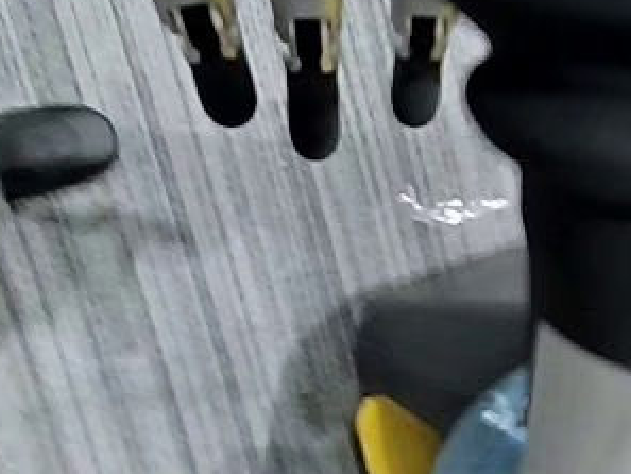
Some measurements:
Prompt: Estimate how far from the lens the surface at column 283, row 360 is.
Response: about 61.9 cm

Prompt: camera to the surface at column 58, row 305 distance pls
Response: about 57.1 cm

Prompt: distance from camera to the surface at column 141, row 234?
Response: about 58.9 cm

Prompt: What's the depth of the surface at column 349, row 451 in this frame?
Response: about 63.3 cm

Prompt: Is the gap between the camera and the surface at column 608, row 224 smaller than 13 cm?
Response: yes

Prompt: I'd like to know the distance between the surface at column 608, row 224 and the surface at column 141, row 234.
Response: about 55.7 cm

